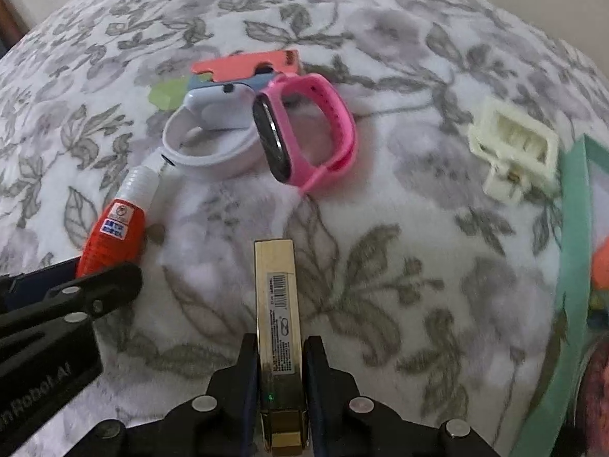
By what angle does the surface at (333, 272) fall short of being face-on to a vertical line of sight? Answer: 0 degrees
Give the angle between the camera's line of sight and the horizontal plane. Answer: 65 degrees
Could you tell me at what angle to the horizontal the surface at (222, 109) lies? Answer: 87 degrees
